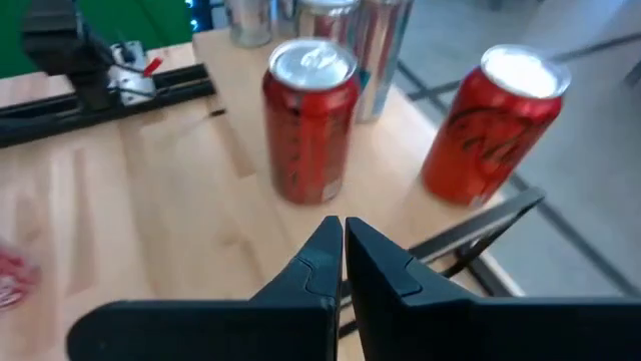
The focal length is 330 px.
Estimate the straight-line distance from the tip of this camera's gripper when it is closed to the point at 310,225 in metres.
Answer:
0.164

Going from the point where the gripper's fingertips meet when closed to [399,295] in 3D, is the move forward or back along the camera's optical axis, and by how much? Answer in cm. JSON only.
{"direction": "back", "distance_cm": 5.0}

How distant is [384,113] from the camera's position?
36.0cm

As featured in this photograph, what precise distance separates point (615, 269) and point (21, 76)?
1.993 meters

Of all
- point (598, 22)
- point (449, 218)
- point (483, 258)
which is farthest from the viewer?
point (598, 22)

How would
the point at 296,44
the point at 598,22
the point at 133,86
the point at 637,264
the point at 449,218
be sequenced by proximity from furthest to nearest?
1. the point at 598,22
2. the point at 637,264
3. the point at 133,86
4. the point at 449,218
5. the point at 296,44

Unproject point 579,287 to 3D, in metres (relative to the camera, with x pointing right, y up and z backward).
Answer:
(1.028, -0.434, -1.268)

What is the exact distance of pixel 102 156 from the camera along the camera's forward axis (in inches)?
19.17

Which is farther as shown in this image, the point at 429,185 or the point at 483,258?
the point at 483,258

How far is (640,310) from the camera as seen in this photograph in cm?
3.5

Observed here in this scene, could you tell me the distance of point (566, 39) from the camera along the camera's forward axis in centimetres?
246.3

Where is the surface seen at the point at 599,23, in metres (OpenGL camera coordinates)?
(2.291, 1.250, -2.627)

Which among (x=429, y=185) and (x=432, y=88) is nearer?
(x=429, y=185)

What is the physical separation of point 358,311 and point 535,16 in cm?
342.8

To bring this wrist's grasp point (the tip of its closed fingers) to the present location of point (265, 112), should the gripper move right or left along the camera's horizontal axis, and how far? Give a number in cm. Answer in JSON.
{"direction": "left", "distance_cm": 4.5}

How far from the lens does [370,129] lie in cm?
34.3

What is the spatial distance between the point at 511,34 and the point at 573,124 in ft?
3.285

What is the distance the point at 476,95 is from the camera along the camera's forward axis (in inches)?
8.39

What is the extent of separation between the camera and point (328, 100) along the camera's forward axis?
19.2cm

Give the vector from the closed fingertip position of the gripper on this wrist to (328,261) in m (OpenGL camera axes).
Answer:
(-0.008, 0.000, 0.036)

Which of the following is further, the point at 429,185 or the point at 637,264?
the point at 637,264

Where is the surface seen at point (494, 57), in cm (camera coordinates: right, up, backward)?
(11.8, 8.0, -21.7)

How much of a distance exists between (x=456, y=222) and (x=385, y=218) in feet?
0.201

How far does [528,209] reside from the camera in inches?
11.32

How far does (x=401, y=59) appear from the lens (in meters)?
2.184

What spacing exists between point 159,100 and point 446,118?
0.482 m

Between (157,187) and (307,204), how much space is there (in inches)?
11.36
